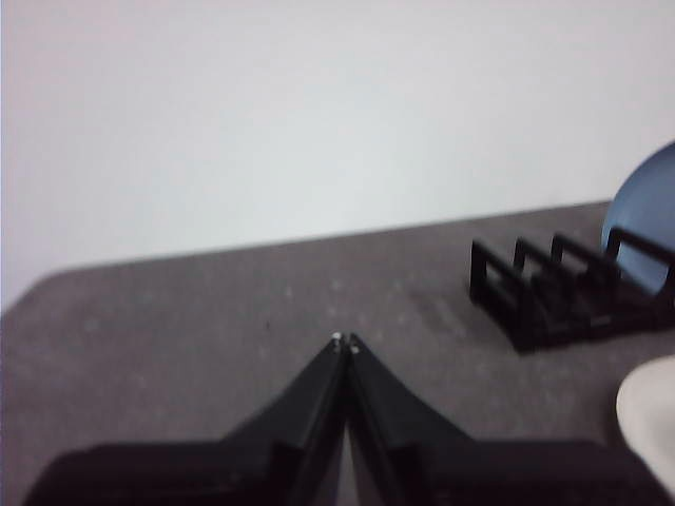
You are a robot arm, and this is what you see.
Of pixel (x=269, y=428) and the plate at pixel (x=649, y=406), the lower depth value goes to pixel (x=269, y=428).
Pixel (x=366, y=136) sits 0.767 metres from the camera.
Ranking pixel (x=456, y=112) and pixel (x=410, y=333) by depth, the farther comes out as pixel (x=456, y=112).
As the crow flies, the plate at pixel (x=649, y=406) to pixel (x=366, y=136) is 0.539 metres.
Of pixel (x=77, y=64) and pixel (x=394, y=489), nearest the camera position is pixel (x=394, y=489).
In camera coordinates, pixel (x=615, y=336) has a depth of 0.483 metres.
